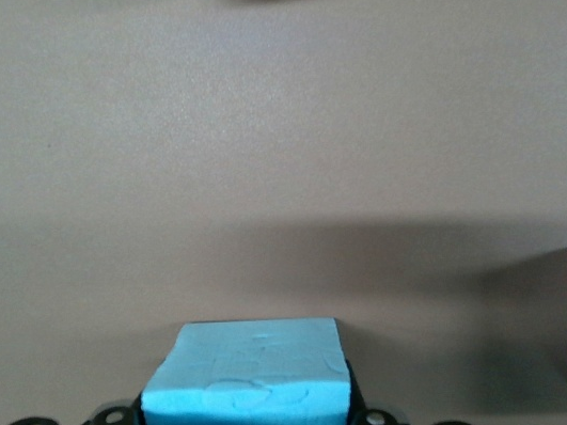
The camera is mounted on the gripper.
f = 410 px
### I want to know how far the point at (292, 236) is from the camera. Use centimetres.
17.3 centimetres

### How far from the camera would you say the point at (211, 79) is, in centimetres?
17.0 centimetres

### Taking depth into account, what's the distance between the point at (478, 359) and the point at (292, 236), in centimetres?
9.4 centimetres

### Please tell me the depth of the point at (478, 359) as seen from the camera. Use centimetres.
17.0 centimetres

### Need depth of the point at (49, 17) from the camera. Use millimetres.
173 millimetres

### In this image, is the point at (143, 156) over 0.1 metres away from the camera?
yep

